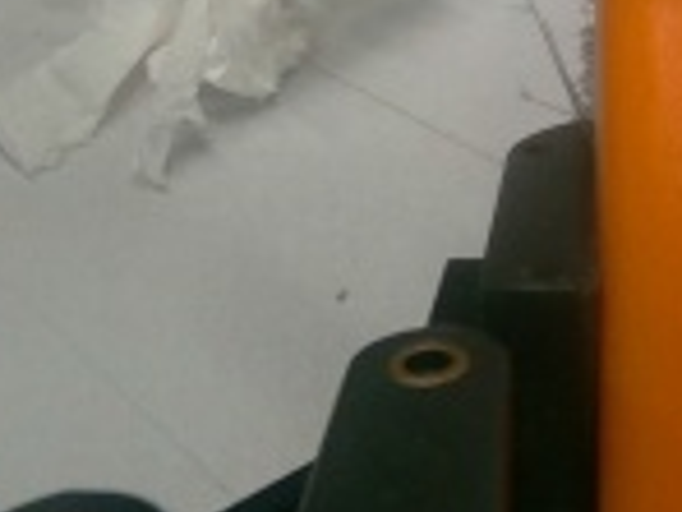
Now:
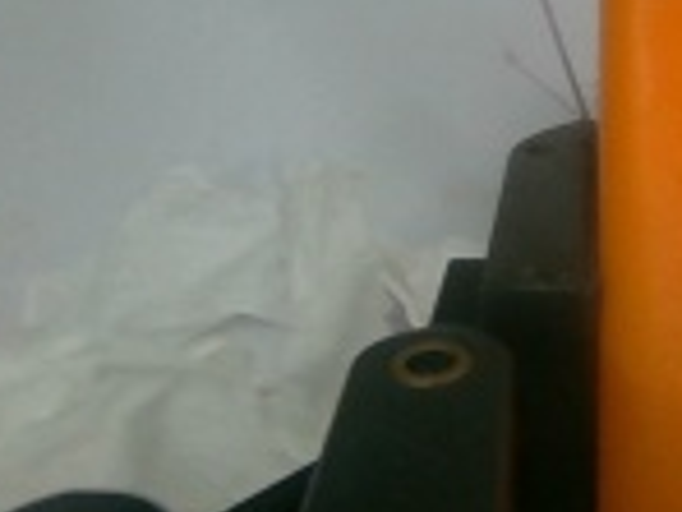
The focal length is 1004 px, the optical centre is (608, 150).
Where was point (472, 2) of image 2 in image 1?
out of view
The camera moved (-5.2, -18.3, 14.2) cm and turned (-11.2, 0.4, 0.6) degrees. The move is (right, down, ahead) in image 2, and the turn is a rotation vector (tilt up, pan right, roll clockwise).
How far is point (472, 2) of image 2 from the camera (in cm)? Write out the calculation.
Match in image 1: out of view, so can't triangulate
Depth by eye ≈ 20.1 cm
